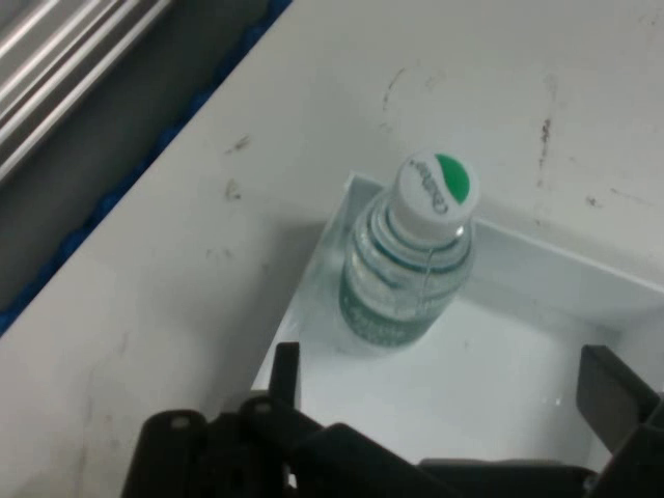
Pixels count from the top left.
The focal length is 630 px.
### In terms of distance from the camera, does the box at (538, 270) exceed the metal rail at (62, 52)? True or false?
false

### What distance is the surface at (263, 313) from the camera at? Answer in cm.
Looks like 40.9 centimeters.

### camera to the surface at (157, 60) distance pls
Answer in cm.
Approximately 65.0 centimeters.

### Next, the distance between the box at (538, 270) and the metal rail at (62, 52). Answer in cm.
41.9 centimeters

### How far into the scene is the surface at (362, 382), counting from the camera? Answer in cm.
I'd estimate 39.5 centimeters.

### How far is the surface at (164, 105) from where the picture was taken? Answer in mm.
I'd estimate 696 millimeters.

